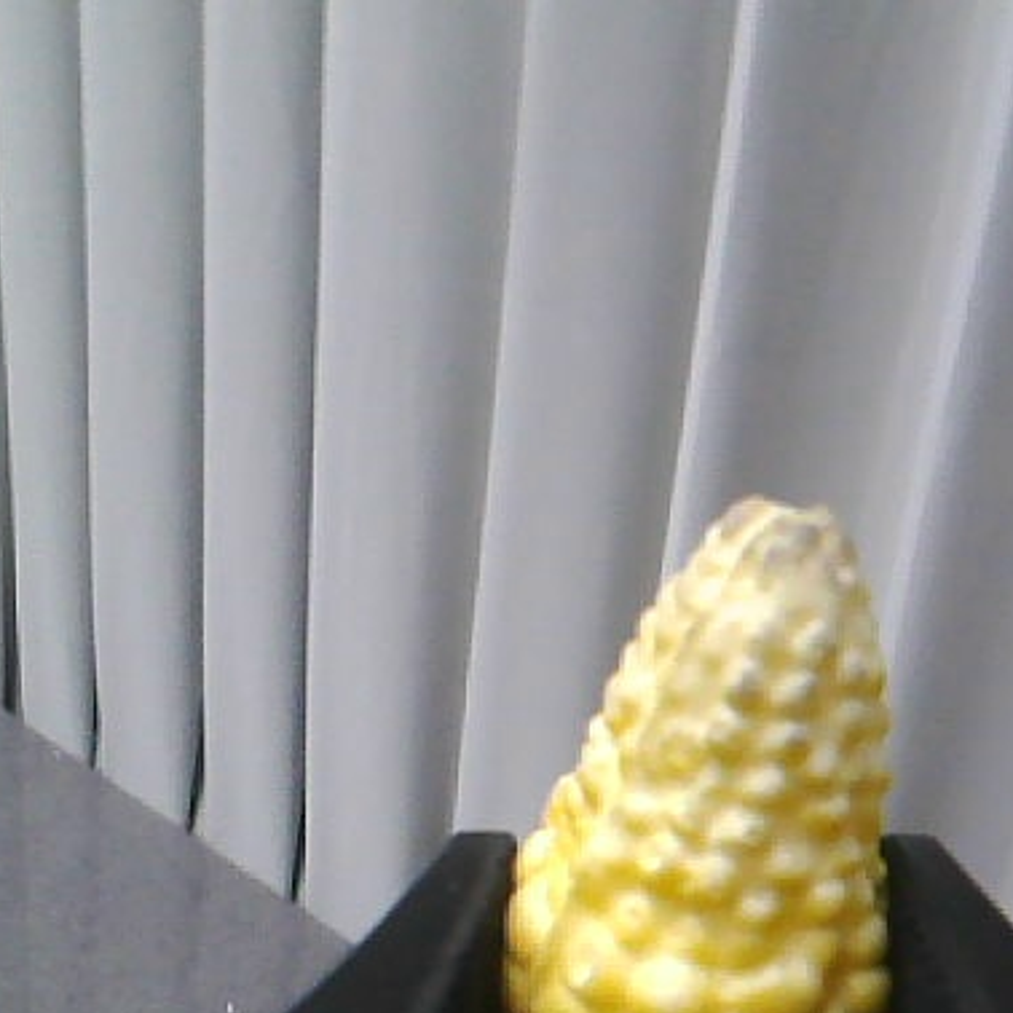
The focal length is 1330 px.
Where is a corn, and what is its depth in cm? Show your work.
Pixel: (695, 909)
Edges: (516, 890), (880, 898)
Span in the image = √((880 - 516)² + (898 - 890)²) = 364 px
Physical span ≈ 2.9 cm
Distance from the camera = focal length · physical span / span in the image = 1330 · 2.9 / 364 = 10.6 cm
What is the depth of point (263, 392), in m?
0.808
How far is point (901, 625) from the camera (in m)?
0.577
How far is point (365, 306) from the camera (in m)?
0.729
